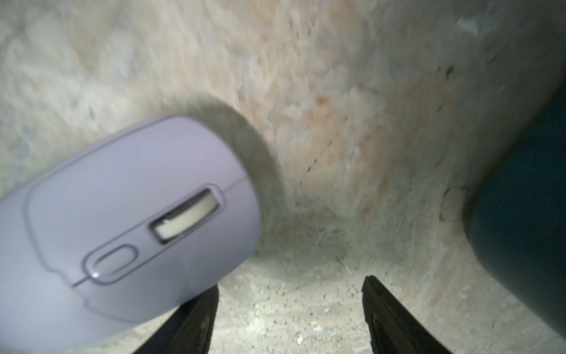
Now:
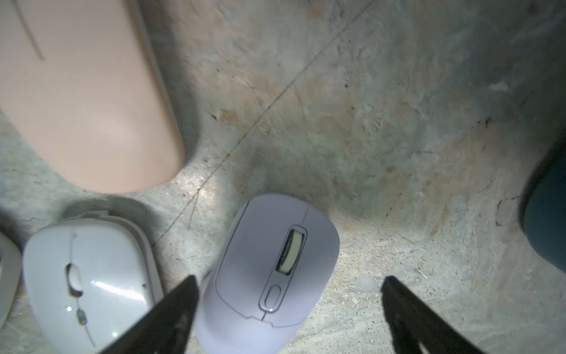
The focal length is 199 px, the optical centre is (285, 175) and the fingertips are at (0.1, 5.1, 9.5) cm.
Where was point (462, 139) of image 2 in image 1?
[417, 87]
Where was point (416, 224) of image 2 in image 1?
[345, 193]
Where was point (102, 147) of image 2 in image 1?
out of view
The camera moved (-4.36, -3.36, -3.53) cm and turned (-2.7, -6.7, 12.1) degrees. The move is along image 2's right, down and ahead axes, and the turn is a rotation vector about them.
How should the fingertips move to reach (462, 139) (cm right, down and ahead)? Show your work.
Same point in image 1: (417, 87)
Lens distortion: small
Without the rotation = (417, 87) rotated by (2.7, 6.7, -12.1) degrees = (432, 36)
Disparity in y = 36 - 139 = -103 px
Pixels from centre = 36 - 175 = -139 px
Depth = (focal length · move down - pixels from centre · move ahead) / disparity = (199 · (-3.36) - (-139) · (-3.53)) / (-103) = (-668.64 - 490.67) / (-103) = -1159.31 / (-103) = 11.3 cm
Right of the camera ≈ 10.1 cm
Down from the camera ≈ -1.9 cm
From the fingertips = (right, down, depth) - fingertips = (10.1, -1.9, 11.3) - (0.1, 5.1, 9.5) = (10.0, -7.0, 1.8) cm
Between the fingers? no
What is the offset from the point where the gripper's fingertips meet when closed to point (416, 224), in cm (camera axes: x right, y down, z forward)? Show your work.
Same point in image 1: (345, 193)
Lens distortion: small
Without the rotation = (345, 193) rotated by (2.7, 6.7, -12.1) degrees = (373, 168)
Disparity in y = 168 - 224 = -56 px
Pixels from centre = 168 - 175 = -7 px
Depth = (focal length · move down - pixels from centre · move ahead) / disparity = (199 · (-3.36) - (-7) · (-3.53)) / (-56) = (-668.64 - 24.71) / (-56) = -693.35 / (-56) = 12.4 cm
Right of the camera ≈ 8.1 cm
Down from the camera ≈ 2.8 cm
From the fingertips = (right, down, depth) - fingertips = (8.1, 2.8, 12.4) - (0.1, 5.1, 9.5) = (8.0, -2.3, 2.9) cm
Between the fingers? no
